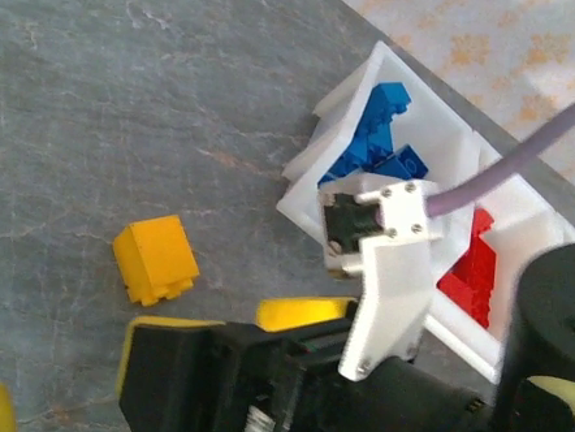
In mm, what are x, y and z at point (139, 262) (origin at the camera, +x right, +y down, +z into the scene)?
(-81, 25, 277)

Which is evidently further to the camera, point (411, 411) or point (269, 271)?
point (269, 271)

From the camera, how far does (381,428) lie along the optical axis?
17.5 cm

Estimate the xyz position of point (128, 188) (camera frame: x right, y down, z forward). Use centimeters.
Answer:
(-10.3, -1.8, 32.4)

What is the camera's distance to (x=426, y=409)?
0.17 m

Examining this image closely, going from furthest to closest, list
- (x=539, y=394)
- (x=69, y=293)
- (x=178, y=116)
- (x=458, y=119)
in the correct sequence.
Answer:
(x=458, y=119) > (x=178, y=116) > (x=69, y=293) > (x=539, y=394)

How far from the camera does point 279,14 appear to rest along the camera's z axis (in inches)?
20.09

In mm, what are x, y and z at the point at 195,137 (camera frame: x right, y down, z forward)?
(-68, -58, 376)

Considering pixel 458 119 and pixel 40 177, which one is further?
pixel 458 119

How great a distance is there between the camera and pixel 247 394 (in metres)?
0.18

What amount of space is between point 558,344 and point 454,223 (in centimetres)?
29.0

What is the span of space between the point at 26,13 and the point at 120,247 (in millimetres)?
177

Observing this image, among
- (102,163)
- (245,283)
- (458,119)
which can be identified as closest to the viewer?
(102,163)

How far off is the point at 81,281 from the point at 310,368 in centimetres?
16.4

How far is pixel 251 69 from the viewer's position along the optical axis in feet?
1.47

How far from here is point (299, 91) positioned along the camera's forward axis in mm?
477

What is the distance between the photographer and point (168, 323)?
0.20 meters

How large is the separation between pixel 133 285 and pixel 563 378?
230 millimetres

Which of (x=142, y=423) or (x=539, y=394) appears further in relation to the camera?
(x=142, y=423)

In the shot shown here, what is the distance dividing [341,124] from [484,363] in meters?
0.23

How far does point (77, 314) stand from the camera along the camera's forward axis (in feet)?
0.89

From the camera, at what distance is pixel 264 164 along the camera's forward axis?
16.10 inches

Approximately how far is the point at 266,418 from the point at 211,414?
1.9 cm
